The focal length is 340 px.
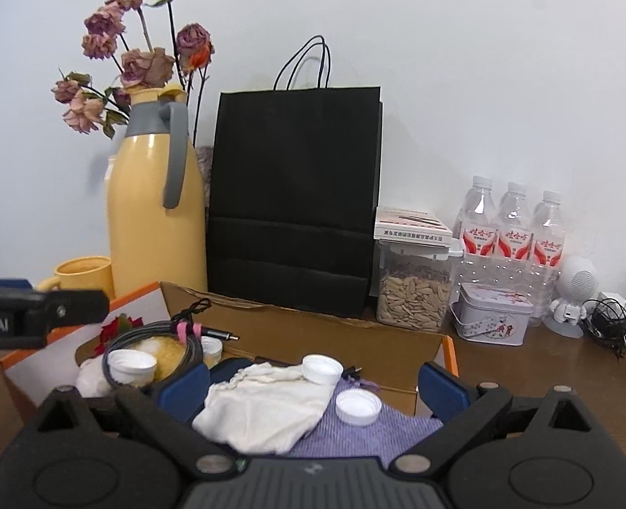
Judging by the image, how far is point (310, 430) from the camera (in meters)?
0.18

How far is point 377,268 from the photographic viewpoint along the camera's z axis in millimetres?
488

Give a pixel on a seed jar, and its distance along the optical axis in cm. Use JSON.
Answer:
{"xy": [412, 298], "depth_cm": 44.4}

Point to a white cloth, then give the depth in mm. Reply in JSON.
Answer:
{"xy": [264, 405], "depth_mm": 189}

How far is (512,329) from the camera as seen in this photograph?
1.350ft

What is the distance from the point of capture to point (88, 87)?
48.7 cm

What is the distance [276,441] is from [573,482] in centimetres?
15.2

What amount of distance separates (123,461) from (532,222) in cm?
58.5

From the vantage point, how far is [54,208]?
775mm

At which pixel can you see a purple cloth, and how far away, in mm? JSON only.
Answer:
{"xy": [378, 434], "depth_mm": 183}

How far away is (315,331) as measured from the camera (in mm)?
328

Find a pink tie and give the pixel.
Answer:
(187, 331)

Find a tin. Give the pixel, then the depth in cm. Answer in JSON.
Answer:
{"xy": [492, 321], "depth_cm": 41.3}

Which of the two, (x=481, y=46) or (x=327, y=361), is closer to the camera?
(x=327, y=361)

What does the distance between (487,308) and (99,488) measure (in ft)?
1.52

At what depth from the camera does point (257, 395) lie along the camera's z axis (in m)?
0.20

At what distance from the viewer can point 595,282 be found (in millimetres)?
421

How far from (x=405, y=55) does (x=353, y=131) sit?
21.0 centimetres

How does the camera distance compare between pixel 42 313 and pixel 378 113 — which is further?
pixel 378 113

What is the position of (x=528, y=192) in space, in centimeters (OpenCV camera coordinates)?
(36.2, -11.1, 48.4)

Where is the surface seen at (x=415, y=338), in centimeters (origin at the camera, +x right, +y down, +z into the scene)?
(9.5, 7.6, 29.7)

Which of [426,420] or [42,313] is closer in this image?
[42,313]
